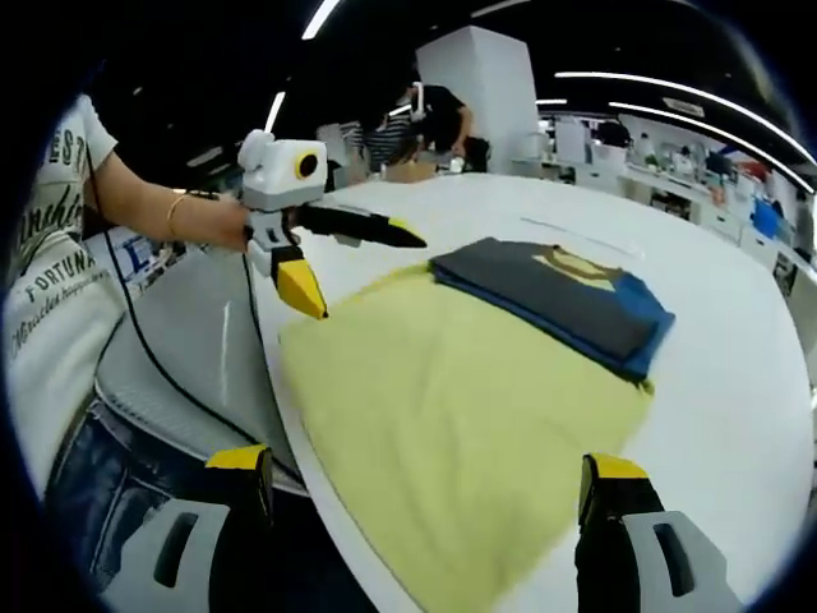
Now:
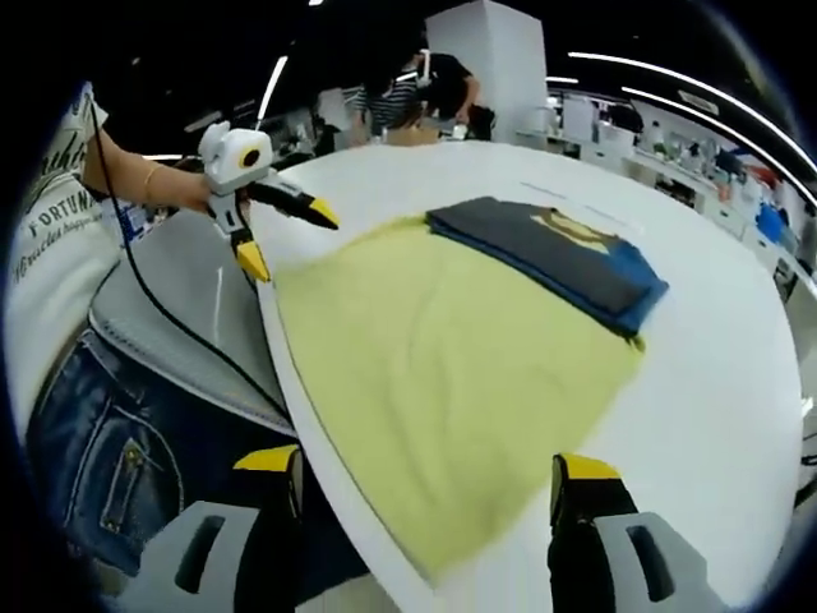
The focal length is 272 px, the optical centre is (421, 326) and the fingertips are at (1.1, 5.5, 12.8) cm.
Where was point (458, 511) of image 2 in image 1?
[471, 563]
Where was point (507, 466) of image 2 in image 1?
[519, 520]
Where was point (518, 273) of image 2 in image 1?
[524, 323]
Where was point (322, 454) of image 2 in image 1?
[332, 511]
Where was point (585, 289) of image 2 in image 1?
[591, 334]
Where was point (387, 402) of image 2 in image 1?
[396, 464]
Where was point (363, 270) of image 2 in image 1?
[367, 325]
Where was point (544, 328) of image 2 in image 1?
[552, 382]
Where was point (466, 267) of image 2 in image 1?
[471, 318]
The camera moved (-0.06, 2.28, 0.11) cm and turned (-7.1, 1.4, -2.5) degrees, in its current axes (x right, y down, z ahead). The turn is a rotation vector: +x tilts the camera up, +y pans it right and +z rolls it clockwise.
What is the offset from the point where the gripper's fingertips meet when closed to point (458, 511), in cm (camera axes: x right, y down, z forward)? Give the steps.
Same point in image 1: (471, 563)
Lens distortion: too large to triangulate
Estimated depth ≈ 12.6 cm
Right of the camera ≈ 2.1 cm
Down from the camera ≈ 10.4 cm
From the fingertips = (right, down, depth) - fingertips = (2.1, 10.4, 12.6) - (1.1, 5.5, 12.8) = (1.0, 4.9, -0.2) cm
Between the fingers? no
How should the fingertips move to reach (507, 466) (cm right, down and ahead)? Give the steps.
Same point in image 1: (519, 520)
Lens distortion: too large to triangulate
Estimated depth ≈ 14.0 cm
Right of the camera ≈ 5.1 cm
Down from the camera ≈ 8.3 cm
From the fingertips = (right, down, depth) - fingertips = (5.1, 8.3, 14.0) - (1.1, 5.5, 12.8) = (4.0, 2.8, 1.2) cm
Between the fingers? no
